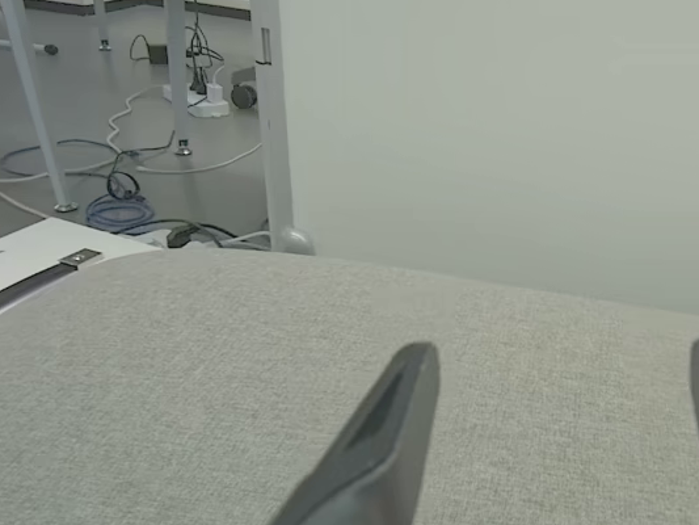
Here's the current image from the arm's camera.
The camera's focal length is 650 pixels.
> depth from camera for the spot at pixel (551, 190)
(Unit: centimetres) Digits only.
62.3
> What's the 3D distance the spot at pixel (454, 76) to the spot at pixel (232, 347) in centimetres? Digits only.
36.1
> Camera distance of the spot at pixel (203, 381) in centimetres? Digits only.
35.2
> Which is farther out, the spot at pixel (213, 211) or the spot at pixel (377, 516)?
spot at pixel (213, 211)
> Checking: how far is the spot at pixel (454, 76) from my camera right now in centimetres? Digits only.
61.4
